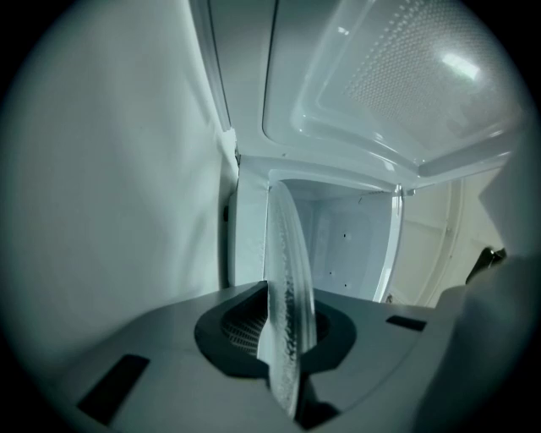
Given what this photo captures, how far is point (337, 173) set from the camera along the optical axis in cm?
11.8

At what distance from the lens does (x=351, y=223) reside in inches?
9.29

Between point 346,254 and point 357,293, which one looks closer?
point 357,293

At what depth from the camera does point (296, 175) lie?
12.1cm

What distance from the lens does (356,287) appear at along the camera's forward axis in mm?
195

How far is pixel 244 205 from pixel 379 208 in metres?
0.190

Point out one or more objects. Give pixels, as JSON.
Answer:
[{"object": "turntable plate", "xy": [286, 280]}]

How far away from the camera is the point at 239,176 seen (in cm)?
10.8

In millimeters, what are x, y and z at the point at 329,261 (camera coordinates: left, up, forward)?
(-151, -120, 315)

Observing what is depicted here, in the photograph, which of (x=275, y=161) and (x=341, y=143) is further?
(x=275, y=161)

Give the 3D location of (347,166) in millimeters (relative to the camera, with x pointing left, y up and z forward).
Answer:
(-68, 46, 103)

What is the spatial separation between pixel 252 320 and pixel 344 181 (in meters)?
0.156

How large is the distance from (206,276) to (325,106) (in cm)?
14.8

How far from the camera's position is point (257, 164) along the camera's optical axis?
0.355 ft

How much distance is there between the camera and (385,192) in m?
0.145

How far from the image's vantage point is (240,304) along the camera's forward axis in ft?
0.223

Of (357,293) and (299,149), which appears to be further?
(357,293)

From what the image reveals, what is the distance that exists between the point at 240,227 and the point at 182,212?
53 mm
